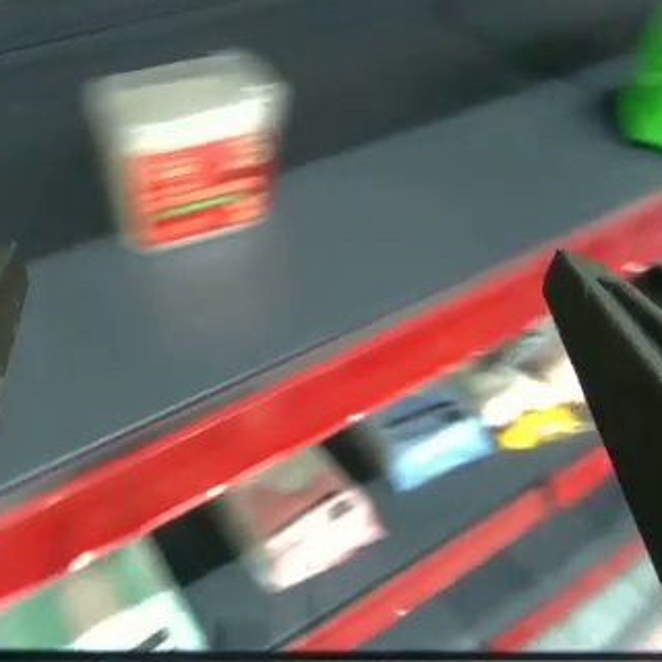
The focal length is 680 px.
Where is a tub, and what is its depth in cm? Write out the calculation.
Position in the image: (189, 152)
Opposite edges: (178, 62), (216, 236)
Span in the image = √((216 - 178)² + (236 - 62)²) = 178 px
Physical span ≈ 10.0 cm
Distance from the camera = focal length · physical span / span in the image = 680 · 10.0 / 178 = 38.2 cm
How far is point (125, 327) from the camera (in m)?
0.357
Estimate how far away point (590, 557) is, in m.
1.079
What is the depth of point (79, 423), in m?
0.315
